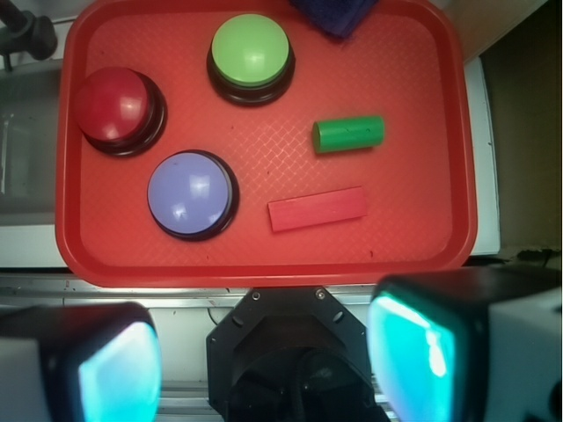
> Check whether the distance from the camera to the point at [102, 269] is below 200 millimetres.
no
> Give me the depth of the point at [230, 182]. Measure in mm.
~261 millimetres
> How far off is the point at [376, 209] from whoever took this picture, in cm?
~28.6 centimetres
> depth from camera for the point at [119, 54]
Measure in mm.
~288 millimetres
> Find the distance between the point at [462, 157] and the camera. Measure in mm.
~279 millimetres
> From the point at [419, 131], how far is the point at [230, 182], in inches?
~7.8 inches
